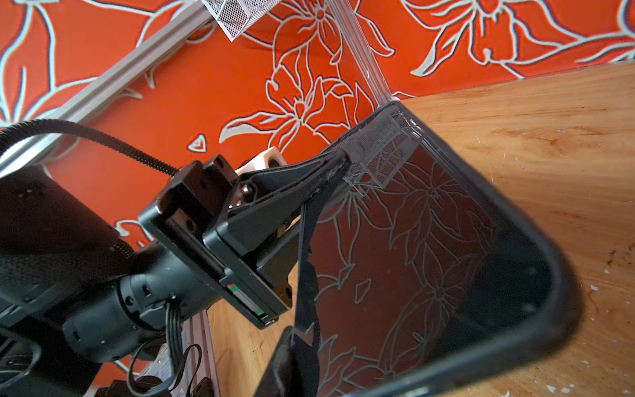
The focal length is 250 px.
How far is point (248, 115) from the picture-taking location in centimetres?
58.7

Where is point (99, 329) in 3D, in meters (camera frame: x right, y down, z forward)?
(-0.134, 0.076, 0.155)

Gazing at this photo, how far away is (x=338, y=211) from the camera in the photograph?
0.115 m

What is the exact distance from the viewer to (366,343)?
0.215ft

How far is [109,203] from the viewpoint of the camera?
49.0 cm

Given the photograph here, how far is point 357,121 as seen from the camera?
29.18 inches

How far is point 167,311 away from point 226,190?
0.243 ft

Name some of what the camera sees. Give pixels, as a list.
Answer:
- phone (408, 251)

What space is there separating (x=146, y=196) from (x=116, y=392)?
0.342 m

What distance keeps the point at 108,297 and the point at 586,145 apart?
1.604ft

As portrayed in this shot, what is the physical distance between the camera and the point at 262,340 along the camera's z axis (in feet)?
1.327

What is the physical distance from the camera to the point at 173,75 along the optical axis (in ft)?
1.658

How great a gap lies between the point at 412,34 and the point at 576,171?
442 millimetres

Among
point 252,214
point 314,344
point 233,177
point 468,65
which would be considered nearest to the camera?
point 314,344

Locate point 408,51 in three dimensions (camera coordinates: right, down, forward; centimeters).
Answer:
(22.5, -34.0, 60.4)

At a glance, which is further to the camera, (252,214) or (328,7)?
(328,7)

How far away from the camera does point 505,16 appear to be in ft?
1.394

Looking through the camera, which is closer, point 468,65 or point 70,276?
point 70,276
